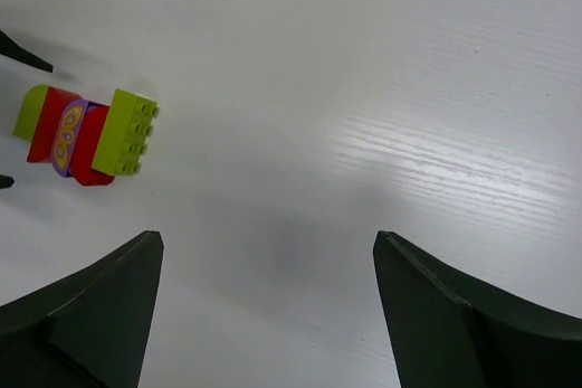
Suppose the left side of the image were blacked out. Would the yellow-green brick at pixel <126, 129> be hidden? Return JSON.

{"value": "yes"}

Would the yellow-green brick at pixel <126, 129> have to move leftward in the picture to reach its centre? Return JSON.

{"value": "no"}

